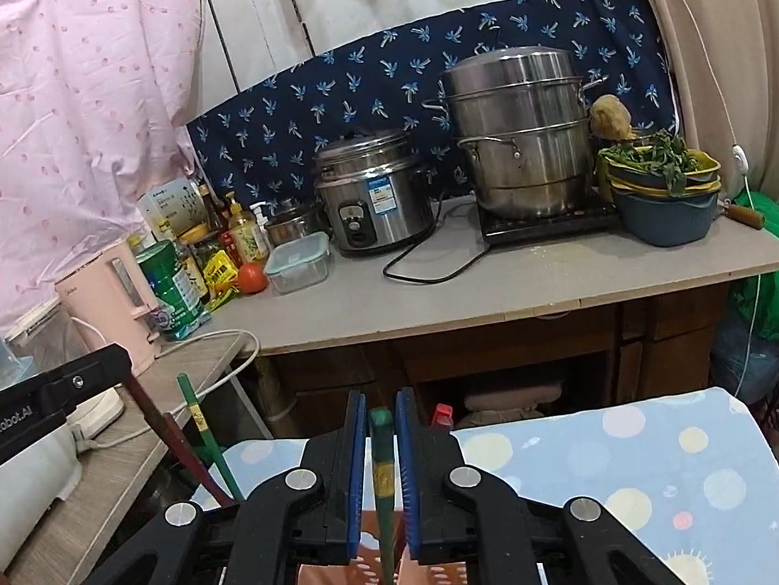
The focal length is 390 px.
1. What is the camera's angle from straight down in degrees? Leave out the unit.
61
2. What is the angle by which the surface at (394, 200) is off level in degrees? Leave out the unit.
88
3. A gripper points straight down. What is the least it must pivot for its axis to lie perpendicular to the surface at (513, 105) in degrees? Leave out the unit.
86
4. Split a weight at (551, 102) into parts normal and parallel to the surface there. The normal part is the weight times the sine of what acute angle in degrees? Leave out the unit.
1
